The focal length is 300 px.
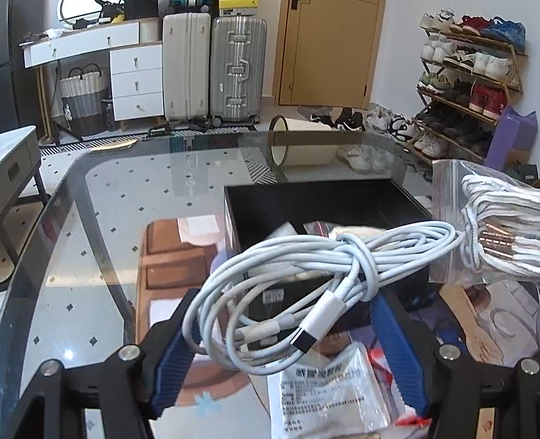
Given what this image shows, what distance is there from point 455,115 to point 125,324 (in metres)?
1.949

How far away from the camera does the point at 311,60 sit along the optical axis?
2.236 m

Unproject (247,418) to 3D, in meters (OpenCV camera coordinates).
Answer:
(-0.017, 0.131, 0.163)

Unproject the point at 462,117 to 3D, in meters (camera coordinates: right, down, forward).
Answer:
(1.162, -0.621, 1.459)

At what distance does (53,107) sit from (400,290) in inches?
94.22

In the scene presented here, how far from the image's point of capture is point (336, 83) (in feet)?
7.909

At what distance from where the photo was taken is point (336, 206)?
291mm

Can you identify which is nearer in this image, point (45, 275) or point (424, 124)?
point (45, 275)

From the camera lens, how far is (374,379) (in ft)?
0.589

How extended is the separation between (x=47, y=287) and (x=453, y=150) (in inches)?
80.62

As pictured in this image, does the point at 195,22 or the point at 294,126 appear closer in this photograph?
the point at 294,126

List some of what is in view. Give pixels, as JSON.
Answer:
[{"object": "coiled white USB cable", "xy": [322, 285]}]

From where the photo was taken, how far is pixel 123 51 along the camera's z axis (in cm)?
145.6

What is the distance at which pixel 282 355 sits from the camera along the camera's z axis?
0.098m

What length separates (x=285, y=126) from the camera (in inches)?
49.95

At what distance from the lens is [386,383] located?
0.185m

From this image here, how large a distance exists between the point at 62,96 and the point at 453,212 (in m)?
2.273

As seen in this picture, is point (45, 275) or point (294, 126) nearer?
point (45, 275)
